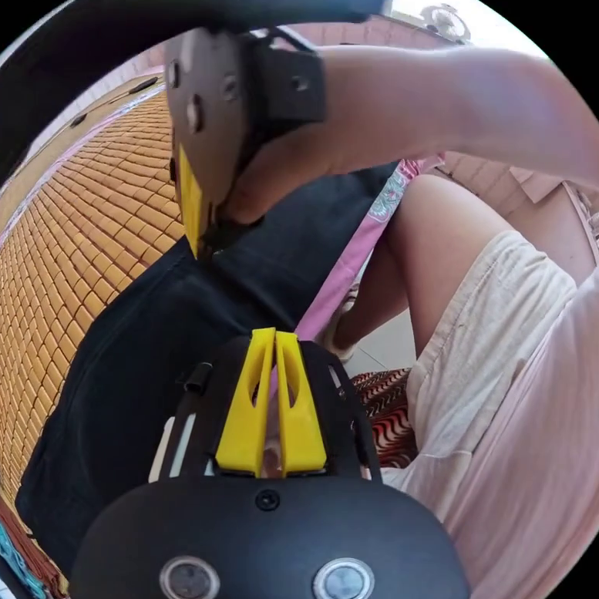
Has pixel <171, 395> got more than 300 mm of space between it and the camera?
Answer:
no
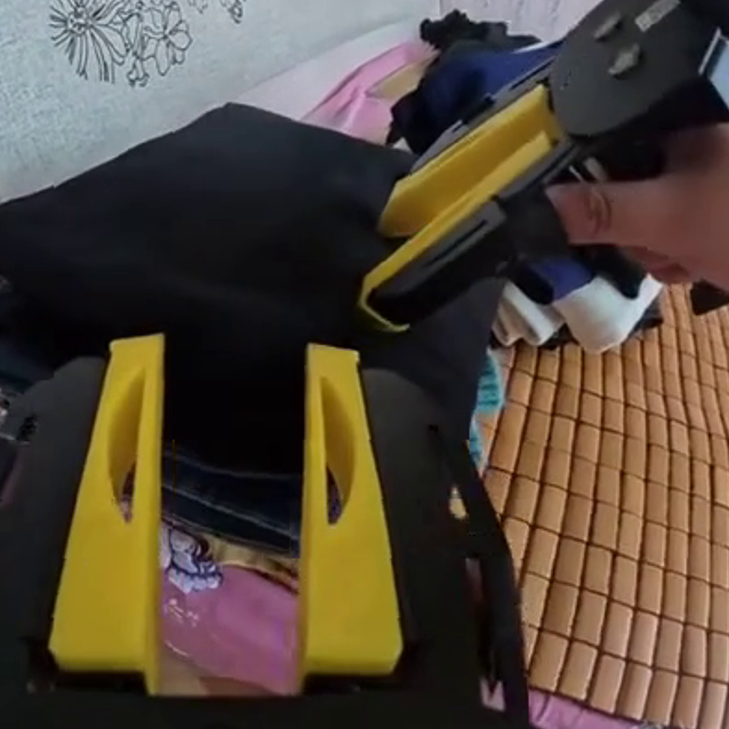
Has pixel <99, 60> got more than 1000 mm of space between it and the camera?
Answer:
no
